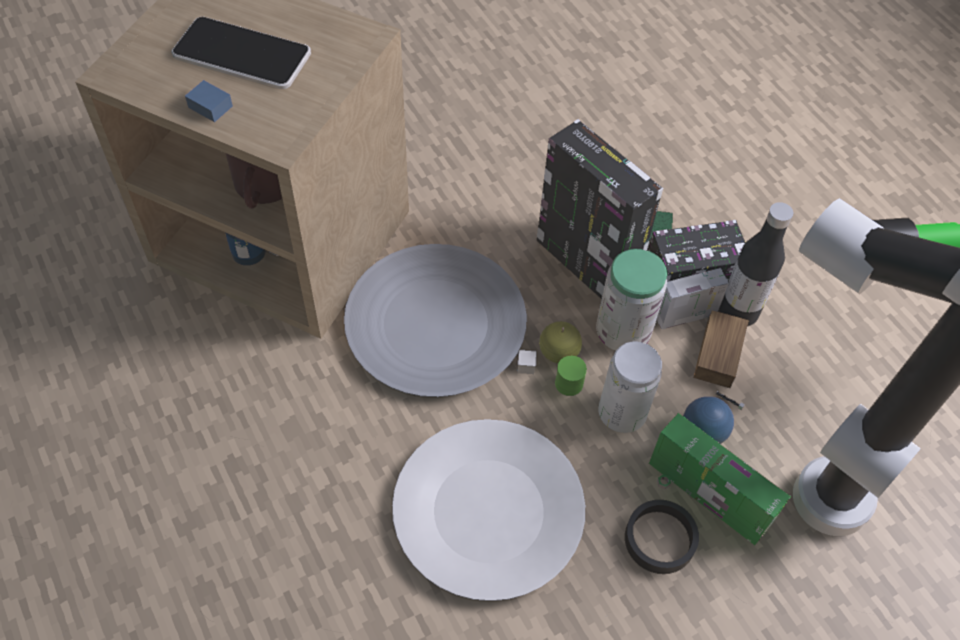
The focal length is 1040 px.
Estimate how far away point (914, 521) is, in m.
1.359
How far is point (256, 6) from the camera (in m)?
1.331
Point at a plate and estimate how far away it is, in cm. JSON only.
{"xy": [435, 320], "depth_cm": 150.5}
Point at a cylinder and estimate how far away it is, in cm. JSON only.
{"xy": [570, 375], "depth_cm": 141.5}
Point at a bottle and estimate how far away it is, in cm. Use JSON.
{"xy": [757, 267], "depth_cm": 140.1}
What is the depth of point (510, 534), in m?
1.330
